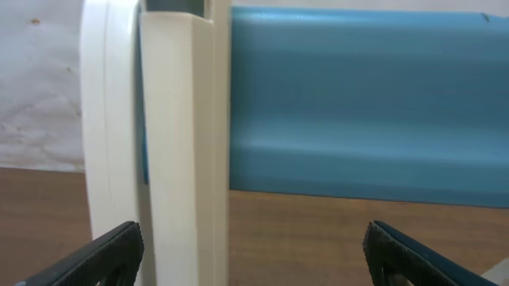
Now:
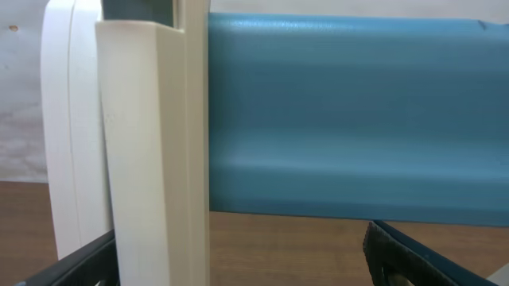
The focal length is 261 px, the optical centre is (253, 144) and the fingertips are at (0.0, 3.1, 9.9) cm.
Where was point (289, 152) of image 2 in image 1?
[301, 133]
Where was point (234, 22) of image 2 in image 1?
[253, 15]
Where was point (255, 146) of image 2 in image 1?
[271, 127]
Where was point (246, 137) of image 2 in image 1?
[264, 118]
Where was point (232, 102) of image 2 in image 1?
[252, 87]
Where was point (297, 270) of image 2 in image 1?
[303, 258]
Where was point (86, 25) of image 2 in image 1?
[120, 17]
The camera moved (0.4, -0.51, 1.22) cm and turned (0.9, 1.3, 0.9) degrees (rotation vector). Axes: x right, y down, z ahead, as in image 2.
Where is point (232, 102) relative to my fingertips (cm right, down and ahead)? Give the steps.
Same point in image 1: (252, 87)
Lens distortion: small
With the camera's turn undone = (252, 87) rotated by (-0.9, -1.3, -0.9) degrees = (245, 91)
Disparity in x = 245 - 232 = 13 px
Pixels from centre = 245 - 253 = -8 px
Depth = (focal length * move right - pixels from centre * move ahead) / disparity = (261 * 0.4 - (-8) * 1.22) / 13 = (104.4 - (-9.76)) / 13 = 114.16 / 13 = 8.8 cm
Right of the camera = (x - centre x) * depth / focal length = (232 - 253) * 8.8 / 261 = -0.7 cm
Down from the camera = (y - centre y) * depth / focal length = (102 - 144) * 8.8 / 261 = -1.4 cm
From the fingertips = (right, down, depth) - fingertips = (-0.7, -1.4, 8.8) - (0.0, 3.1, 9.9) = (-0.7, -4.5, -1.1) cm
Between the fingers? no
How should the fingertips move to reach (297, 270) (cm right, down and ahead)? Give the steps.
Same point in image 1: (303, 258)
Lens distortion: small
With the camera's turn undone = (303, 258) rotated by (-0.9, -1.3, -0.9) degrees = (299, 262)
Disparity in y = 262 - 270 = -8 px, too small to triangulate
Estimated depth ~ 31.5 cm
Right of the camera = (x - centre x) * depth / focal length = (297 - 253) * 31.5 / 261 = 5.3 cm
Down from the camera = (y - centre y) * depth / focal length = (270 - 144) * 31.5 / 261 = 15.2 cm
From the fingertips = (right, down, depth) - fingertips = (5.3, 15.2, 31.5) - (0.0, 3.1, 9.9) = (5.3, 12.1, 21.6) cm
Between the fingers? no
